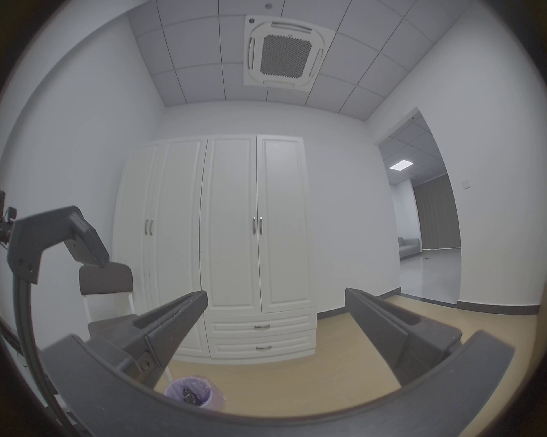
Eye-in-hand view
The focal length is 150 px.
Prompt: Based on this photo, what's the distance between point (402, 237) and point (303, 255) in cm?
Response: 555

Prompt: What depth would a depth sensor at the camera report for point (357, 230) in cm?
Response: 173

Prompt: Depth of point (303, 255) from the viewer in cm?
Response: 102

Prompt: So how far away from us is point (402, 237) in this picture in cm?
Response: 431

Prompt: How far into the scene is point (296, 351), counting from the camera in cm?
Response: 88

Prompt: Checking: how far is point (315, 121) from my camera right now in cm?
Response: 193

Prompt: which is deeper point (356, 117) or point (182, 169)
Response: point (356, 117)

